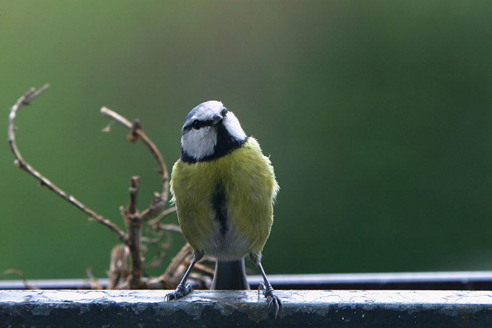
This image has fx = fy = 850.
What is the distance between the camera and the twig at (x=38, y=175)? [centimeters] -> 35.2 cm
